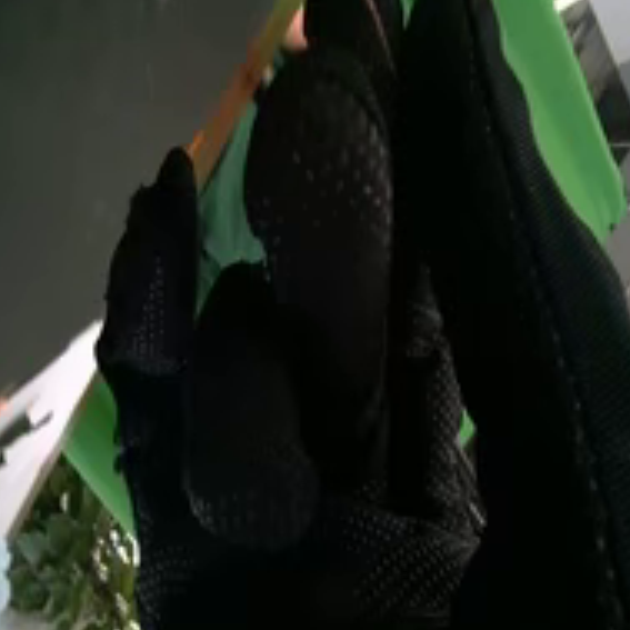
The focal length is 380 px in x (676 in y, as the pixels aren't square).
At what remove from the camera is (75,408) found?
41.8 cm

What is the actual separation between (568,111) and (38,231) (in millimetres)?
1550

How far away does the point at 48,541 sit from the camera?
242.2 centimetres

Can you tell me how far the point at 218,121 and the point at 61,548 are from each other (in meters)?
2.825

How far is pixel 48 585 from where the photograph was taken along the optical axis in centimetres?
246.7

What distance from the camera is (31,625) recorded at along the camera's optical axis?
7.926 feet

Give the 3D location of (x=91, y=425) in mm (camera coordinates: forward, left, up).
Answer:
(1361, 826, -228)

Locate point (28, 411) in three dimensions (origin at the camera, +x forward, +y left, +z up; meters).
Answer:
(0.267, 0.209, -0.040)

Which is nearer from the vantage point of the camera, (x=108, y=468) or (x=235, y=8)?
(x=235, y=8)

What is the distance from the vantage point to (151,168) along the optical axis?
0.255 meters

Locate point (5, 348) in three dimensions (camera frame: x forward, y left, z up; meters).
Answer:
(0.183, 0.156, -0.009)

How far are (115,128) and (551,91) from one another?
146.0cm

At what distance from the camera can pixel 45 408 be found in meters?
0.303

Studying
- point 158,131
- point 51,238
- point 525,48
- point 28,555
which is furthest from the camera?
point 28,555

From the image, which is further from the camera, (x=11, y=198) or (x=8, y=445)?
(x=8, y=445)

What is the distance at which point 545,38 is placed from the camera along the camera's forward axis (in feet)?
3.992

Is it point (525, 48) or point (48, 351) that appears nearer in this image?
point (48, 351)

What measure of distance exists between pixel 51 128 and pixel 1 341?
0.279 feet

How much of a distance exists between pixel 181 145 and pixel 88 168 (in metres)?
0.125

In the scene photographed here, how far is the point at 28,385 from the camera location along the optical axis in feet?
0.784

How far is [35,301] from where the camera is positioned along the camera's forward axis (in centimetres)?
18.8

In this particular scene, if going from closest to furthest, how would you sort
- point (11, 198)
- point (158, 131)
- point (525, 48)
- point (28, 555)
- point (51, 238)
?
point (11, 198), point (51, 238), point (158, 131), point (525, 48), point (28, 555)

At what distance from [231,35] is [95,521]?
2.965 m
